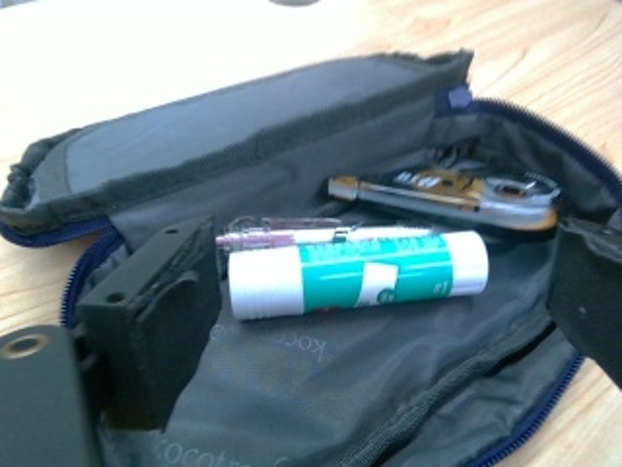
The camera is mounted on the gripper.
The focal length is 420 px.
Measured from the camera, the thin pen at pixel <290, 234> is 17.2cm away.
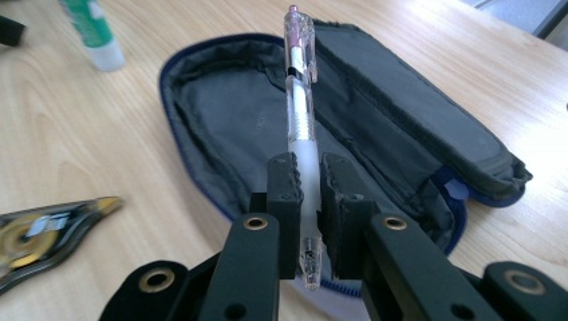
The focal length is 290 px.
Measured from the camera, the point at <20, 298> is 16.0cm away.
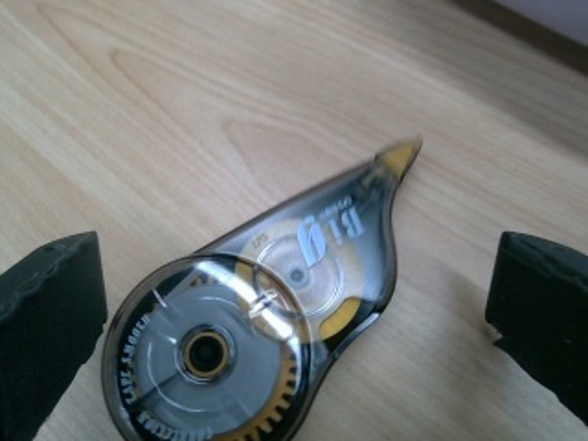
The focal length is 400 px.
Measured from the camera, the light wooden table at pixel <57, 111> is 13.7cm away.
